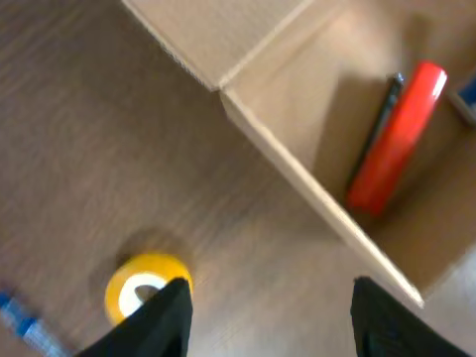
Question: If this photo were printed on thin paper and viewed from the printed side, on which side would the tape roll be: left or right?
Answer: left

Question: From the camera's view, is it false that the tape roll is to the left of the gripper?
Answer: no

